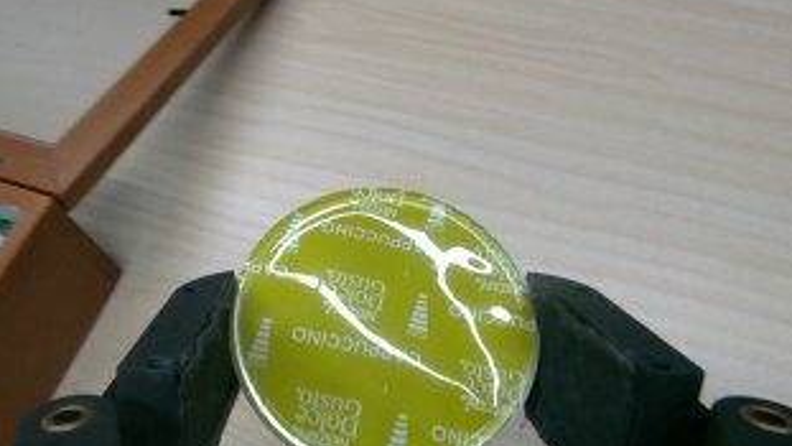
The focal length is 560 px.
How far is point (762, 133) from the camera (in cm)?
21.3
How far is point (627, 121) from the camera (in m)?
0.223
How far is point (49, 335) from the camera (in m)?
0.187
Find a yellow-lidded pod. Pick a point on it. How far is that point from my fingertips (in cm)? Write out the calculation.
Where the fingertips would meet: pixel (374, 307), depth ≈ 11.2 cm
Yellow-lidded pod: pixel (385, 342), depth ≈ 8.2 cm
Forward = object depth − fingertip depth = 8.2 − 11.2 = -3.0 cm
Right of the fingertips ≈ -0.1 cm
Down from the fingertips ≈ 0.4 cm
Total distance = √(forward² + right² + down²) = √((-3.0)² + (-0.1)² + 0.4²) = 3.0 cm
